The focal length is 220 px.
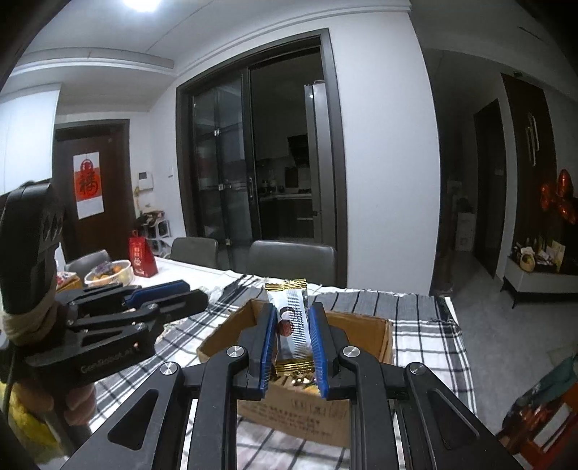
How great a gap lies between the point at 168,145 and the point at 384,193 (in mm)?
2012

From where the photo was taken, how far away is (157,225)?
1.999 m

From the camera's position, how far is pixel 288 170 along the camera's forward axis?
3.854 metres

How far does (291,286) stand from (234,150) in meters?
1.817

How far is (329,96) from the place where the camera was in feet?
3.778

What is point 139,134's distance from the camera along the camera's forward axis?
70.71 inches

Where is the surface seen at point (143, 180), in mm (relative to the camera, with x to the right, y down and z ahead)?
(-1642, -756, 1985)

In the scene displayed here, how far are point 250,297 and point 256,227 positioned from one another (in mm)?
1167

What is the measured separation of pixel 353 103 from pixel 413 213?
0.764 meters

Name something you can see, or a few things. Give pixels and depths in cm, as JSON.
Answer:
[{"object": "red gift bag", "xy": [143, 259], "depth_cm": 83.4}, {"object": "box", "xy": [365, 333], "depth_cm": 30.1}]

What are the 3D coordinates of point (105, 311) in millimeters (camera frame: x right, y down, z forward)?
(-146, 49, 123)

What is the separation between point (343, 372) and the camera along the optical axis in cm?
7.1

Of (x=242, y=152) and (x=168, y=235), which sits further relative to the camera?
(x=168, y=235)

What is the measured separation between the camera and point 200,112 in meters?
1.684

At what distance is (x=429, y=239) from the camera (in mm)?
1186

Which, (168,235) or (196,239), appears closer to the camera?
(196,239)

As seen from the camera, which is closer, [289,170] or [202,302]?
[202,302]

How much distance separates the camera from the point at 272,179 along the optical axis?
400.4 cm
